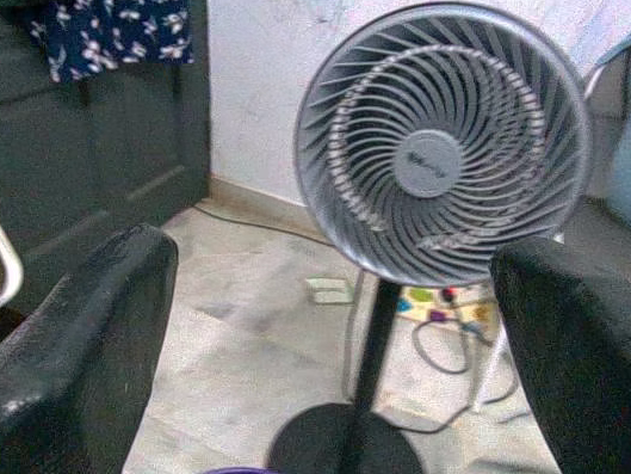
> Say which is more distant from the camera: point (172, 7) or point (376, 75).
point (172, 7)
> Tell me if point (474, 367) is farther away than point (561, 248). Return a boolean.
true
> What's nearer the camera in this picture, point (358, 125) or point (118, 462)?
point (118, 462)
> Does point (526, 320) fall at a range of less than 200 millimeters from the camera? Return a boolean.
true
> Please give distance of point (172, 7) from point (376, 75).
832 millimeters
